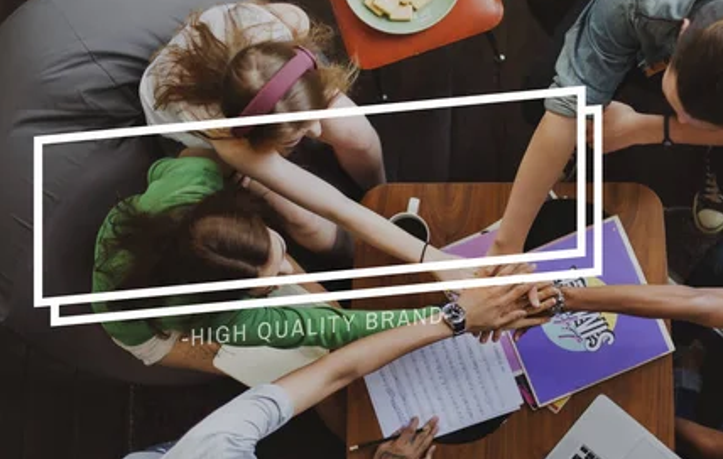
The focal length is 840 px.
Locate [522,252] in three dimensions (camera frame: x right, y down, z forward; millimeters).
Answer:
(282, 40, 1465)

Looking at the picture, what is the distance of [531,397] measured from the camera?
1.46 meters

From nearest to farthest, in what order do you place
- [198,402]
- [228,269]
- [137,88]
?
1. [228,269]
2. [137,88]
3. [198,402]

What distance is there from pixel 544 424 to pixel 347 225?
0.49 m

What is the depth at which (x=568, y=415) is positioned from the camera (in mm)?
1467

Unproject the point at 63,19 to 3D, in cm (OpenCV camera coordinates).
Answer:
(-55, -39, 155)

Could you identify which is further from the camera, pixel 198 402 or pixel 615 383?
pixel 198 402

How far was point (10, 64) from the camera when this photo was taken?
60.5 inches

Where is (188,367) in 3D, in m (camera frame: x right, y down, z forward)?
(-0.34, 0.27, 1.66)

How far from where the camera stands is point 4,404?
2131mm

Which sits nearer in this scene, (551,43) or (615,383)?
(615,383)

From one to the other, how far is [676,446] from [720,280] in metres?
0.35

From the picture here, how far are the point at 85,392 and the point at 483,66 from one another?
1.29 meters

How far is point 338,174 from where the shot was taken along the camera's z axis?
181 centimetres

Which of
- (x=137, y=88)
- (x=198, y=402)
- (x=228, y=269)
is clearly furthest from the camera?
(x=198, y=402)

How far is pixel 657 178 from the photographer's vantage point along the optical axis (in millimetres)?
2044

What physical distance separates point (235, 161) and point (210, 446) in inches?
19.5

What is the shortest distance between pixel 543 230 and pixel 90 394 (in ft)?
4.12

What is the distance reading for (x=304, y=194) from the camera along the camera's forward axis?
5.09 feet

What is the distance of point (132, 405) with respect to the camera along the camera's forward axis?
2088 mm

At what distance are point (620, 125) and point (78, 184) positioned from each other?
101cm

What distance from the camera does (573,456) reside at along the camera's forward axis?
1.46 m
